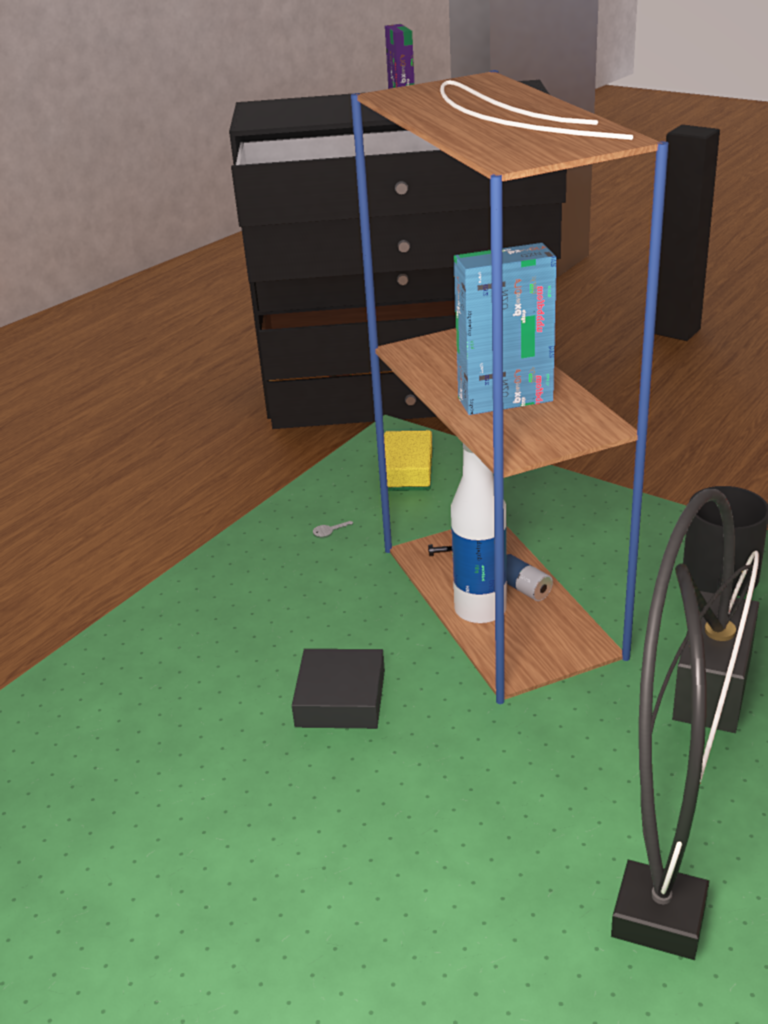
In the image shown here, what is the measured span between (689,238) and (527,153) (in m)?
2.422

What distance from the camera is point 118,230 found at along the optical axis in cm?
397.7

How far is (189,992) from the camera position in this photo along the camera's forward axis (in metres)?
0.948

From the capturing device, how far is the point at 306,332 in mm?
2898

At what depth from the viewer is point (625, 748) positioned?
3.754 ft

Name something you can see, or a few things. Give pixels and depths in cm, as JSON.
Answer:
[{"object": "box", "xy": [339, 689], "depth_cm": 119.4}, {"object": "battery", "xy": [527, 578], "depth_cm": 132.7}]

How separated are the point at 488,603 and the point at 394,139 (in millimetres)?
1787

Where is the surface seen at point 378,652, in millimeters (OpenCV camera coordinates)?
(-6, 150, 1239)

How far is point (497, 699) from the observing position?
3.954 feet

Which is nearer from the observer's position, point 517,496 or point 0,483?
point 517,496

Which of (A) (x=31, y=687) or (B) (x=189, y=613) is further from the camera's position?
(B) (x=189, y=613)

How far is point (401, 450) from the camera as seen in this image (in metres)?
1.581

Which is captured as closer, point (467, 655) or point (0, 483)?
point (467, 655)

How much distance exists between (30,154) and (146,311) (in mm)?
594

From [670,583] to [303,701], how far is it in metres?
0.467

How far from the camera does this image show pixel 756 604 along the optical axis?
1.198 m

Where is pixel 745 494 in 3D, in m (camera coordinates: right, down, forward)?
(0.419, -0.020, 1.343)

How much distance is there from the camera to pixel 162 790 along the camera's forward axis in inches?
44.70
